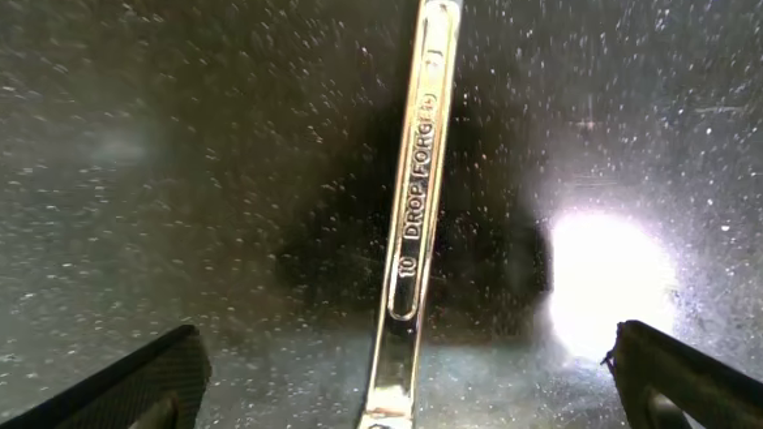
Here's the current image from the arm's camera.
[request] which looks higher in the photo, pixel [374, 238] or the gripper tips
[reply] pixel [374, 238]
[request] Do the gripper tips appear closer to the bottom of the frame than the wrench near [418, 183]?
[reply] yes
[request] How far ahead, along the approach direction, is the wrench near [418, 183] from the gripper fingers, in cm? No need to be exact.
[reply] 4
